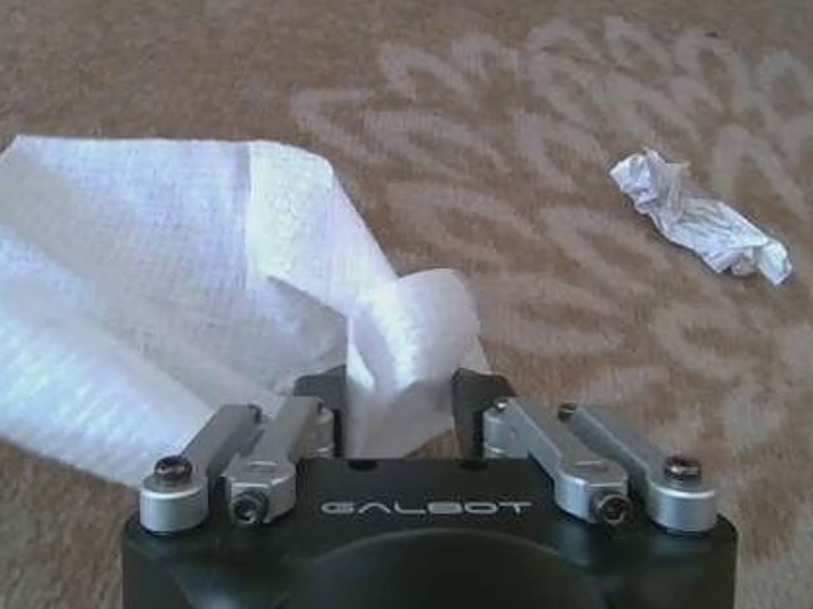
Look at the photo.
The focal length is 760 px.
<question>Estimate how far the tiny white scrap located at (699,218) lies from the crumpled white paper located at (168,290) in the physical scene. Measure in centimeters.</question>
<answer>My estimate is 20.6 cm.</answer>
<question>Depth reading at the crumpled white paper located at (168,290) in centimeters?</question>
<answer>Depth: 23.4 cm.</answer>
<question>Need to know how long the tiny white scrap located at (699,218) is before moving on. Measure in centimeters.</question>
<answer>About 7.7 cm, I think.</answer>
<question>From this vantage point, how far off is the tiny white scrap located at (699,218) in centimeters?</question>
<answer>Estimated at 30.1 cm.</answer>
